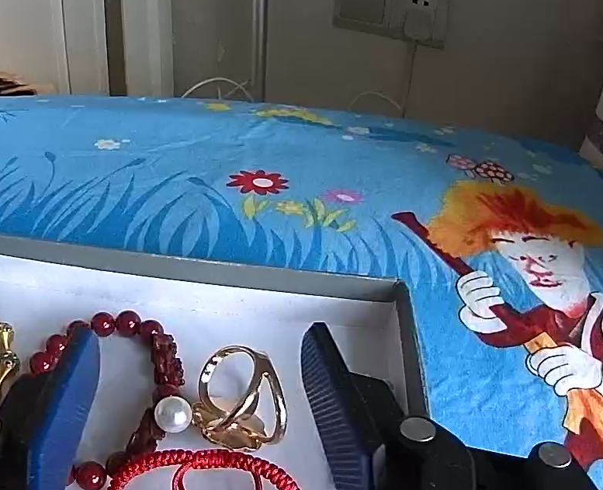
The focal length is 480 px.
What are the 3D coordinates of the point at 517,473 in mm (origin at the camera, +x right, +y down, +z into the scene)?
(42, 41, 75)

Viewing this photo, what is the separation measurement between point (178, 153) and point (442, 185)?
204mm

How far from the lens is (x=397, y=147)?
0.397 meters

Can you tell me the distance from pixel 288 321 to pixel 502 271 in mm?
146

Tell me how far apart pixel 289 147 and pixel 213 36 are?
0.452m

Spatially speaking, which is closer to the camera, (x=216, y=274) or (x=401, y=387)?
(x=401, y=387)

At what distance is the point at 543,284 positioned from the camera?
0.276 meters

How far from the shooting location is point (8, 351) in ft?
0.582

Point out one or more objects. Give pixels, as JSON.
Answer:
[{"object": "dark red bead bracelet", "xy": [120, 328]}]

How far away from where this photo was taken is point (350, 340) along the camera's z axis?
0.220 meters

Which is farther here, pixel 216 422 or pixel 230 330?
pixel 230 330

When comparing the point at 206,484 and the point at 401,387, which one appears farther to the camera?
the point at 401,387

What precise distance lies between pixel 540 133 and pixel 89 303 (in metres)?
0.726

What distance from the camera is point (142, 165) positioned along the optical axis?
33.2 cm

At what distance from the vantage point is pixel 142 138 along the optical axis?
1.186ft

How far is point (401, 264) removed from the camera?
0.277 meters

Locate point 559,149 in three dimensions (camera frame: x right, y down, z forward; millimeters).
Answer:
(282, -95, 456)

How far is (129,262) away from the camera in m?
0.211
